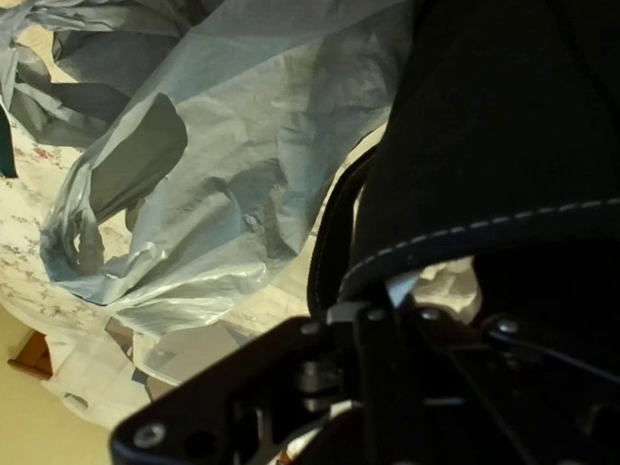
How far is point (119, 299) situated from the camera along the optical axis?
0.26 m

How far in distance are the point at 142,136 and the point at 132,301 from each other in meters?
0.10

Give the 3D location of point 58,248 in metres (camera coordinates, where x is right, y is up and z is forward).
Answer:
(-0.153, -0.010, 0.284)

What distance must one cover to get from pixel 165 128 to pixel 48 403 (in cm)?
139.2

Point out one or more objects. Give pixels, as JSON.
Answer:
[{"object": "cloth", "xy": [448, 287]}]

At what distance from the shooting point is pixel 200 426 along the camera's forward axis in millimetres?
90

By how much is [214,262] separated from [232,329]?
3.011 feet

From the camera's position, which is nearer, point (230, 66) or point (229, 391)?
point (229, 391)

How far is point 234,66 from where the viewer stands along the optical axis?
0.26 m

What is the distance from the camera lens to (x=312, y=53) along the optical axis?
0.29 m

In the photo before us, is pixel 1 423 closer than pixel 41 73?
No

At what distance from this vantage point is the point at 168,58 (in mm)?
285

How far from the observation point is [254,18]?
297 millimetres

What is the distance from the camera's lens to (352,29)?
0.988ft

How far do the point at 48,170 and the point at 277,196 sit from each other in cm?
66.5

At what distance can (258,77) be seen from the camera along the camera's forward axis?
26.7 centimetres

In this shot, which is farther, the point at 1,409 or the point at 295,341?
the point at 1,409

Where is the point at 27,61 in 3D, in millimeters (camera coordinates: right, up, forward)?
(-168, 101, 277)
